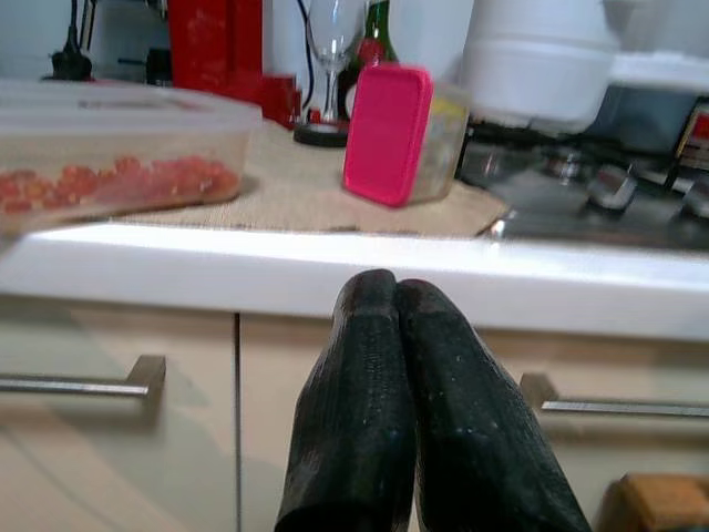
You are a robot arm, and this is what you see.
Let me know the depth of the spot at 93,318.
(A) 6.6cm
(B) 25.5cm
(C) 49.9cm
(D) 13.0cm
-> B
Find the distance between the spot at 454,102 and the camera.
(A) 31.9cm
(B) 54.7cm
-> A
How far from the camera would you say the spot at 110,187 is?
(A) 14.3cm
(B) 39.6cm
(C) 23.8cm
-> C
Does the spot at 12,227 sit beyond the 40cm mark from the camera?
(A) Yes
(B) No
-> B
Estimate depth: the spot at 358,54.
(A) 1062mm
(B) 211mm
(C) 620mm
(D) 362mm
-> C
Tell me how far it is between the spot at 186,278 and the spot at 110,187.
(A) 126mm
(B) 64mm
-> B
